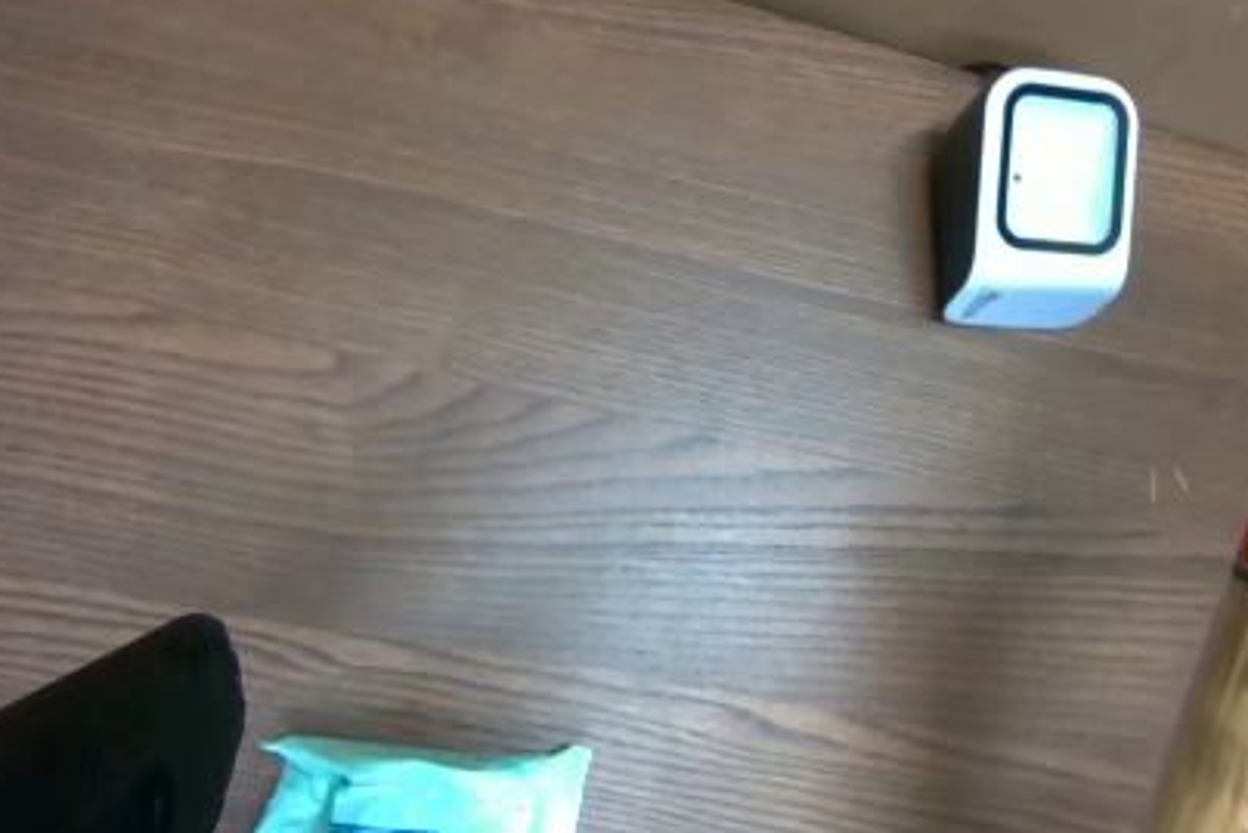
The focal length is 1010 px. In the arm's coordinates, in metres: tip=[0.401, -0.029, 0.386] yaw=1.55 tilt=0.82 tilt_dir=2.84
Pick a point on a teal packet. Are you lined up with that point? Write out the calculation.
Teal packet: pixel (382, 809)
Where the gripper would land if lowered straight down: (507, 655)
Offset right in the image ≈ -0.047 m
Offset up in the image ≈ -0.059 m
Image right, in the arm's axes = (cos(yaw), sin(yaw)) = (cos(1.55), sin(1.55)) = (0.021, 1.000)
Image up, in the arm's axes = (-sin(yaw), cos(yaw)) = (-1.000, 0.021)
Move = offset right · image right + offset up · image up = -0.047 · (0.021, 1.000) + (-0.059) · (-1.000, 0.021) = (0.058, -0.048) m
New position = tip + move = (0.401, -0.029) + (0.058, -0.048) = (0.459, -0.077) m
Distance to move = √(0.058² + (-0.048)²) = 0.075 m
Lined up (within 0.02 m)? 0.075 ≥ 0.02, so no
